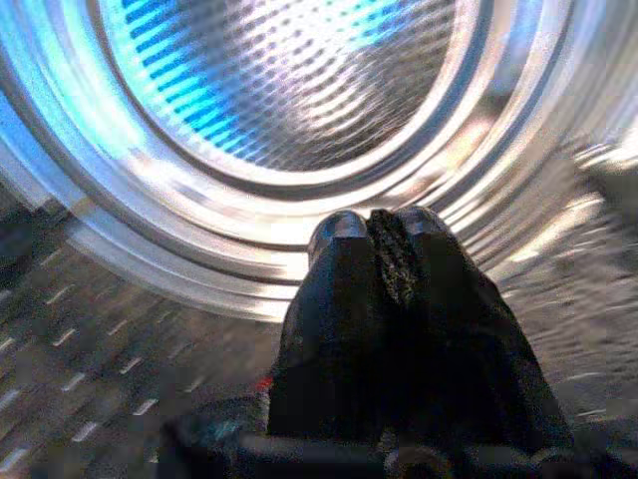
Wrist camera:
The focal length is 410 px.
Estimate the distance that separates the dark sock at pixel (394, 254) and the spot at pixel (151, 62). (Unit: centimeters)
Estimated: 37.9 cm.
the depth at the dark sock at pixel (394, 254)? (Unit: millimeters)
Somewhere near 73 mm.
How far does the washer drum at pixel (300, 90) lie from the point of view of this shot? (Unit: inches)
Estimated at 15.6 in.
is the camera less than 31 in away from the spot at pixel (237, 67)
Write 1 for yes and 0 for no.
1
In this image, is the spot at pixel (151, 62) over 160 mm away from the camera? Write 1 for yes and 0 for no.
1
